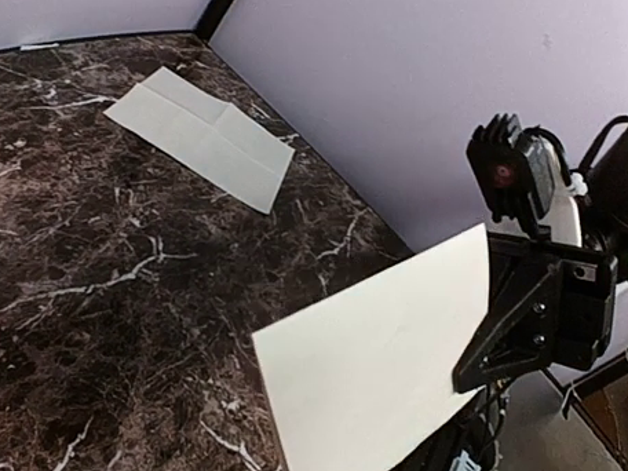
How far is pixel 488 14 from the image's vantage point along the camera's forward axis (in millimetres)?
652

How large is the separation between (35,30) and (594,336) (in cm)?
73.6

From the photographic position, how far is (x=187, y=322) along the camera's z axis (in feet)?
1.458

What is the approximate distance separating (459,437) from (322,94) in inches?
24.10

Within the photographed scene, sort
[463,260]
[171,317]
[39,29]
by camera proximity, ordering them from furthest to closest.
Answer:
1. [39,29]
2. [171,317]
3. [463,260]

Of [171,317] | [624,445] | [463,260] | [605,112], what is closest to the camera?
[463,260]

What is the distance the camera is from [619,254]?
11.92 inches

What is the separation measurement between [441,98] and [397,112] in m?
0.081

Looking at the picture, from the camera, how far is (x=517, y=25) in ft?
2.085

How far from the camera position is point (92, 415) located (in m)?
0.332

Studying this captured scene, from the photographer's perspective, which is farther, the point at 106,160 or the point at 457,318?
the point at 106,160

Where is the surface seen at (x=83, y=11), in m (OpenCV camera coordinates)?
(-0.349, -0.342, 0.606)

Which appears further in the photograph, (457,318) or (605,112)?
(605,112)

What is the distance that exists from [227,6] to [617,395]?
3.519 meters

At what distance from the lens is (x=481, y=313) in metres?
0.223

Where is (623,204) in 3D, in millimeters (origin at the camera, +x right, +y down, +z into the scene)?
(198, -23, 259)

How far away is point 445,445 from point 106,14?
79.4 cm

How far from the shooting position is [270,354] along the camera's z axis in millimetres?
146

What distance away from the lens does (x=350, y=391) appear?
6.67 inches

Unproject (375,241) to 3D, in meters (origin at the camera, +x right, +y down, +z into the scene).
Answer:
(0.095, 0.009, 0.729)

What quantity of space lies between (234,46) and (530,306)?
82.8cm

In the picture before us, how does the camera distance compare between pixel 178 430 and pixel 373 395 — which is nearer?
pixel 373 395

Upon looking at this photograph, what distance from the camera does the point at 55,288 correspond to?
381 mm
